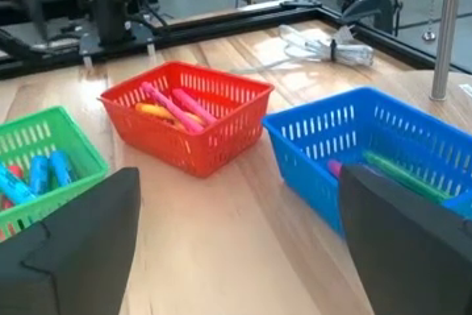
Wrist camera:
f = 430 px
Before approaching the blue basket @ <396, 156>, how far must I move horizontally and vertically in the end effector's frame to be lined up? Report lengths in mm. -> Move 156 millimeters right and 108 millimeters down.
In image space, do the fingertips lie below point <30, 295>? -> No.
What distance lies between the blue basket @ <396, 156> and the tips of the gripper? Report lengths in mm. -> 299 millimeters from the fingertips.
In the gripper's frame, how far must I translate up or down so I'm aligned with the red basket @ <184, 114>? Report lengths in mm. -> The gripper should go 105 millimeters down.
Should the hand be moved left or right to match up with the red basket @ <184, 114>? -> Left, judging by the image.
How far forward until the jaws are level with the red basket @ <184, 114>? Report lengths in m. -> Approximately 0.32 meters.
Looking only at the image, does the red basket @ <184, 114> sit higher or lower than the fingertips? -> The red basket @ <184, 114> is higher in the image.
